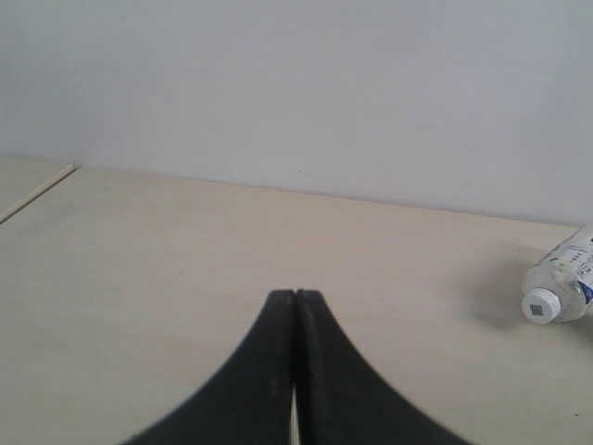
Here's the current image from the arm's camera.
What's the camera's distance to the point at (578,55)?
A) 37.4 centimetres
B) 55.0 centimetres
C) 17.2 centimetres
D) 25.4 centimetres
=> B) 55.0 centimetres
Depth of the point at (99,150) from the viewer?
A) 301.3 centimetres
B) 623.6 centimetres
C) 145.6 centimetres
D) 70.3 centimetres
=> D) 70.3 centimetres
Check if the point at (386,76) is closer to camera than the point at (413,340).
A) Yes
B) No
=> B) No
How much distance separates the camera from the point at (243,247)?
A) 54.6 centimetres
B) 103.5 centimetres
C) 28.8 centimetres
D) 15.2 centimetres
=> A) 54.6 centimetres
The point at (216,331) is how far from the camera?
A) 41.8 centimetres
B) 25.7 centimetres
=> A) 41.8 centimetres
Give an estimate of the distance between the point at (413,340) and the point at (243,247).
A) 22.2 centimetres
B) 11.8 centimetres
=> A) 22.2 centimetres
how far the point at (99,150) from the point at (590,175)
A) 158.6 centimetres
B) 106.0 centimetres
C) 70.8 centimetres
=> C) 70.8 centimetres
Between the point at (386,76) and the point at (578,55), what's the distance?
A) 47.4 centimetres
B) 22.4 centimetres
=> B) 22.4 centimetres
